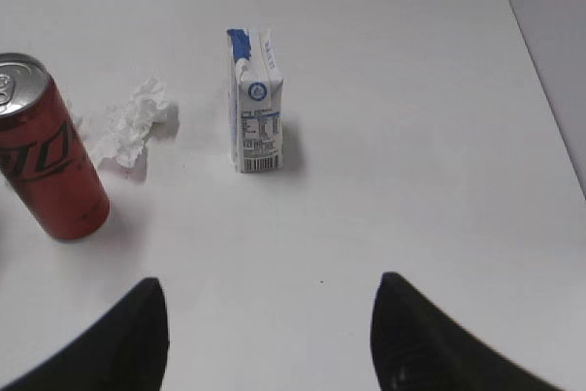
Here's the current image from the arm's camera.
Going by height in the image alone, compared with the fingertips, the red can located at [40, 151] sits higher.
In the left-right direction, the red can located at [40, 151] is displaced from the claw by 5.5 in left.
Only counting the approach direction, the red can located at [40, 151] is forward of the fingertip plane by 7.5 in.
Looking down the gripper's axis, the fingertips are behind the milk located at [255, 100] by 10.1 in.
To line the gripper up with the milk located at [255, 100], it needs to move 0.3 in left.
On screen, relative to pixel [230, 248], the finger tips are lower.
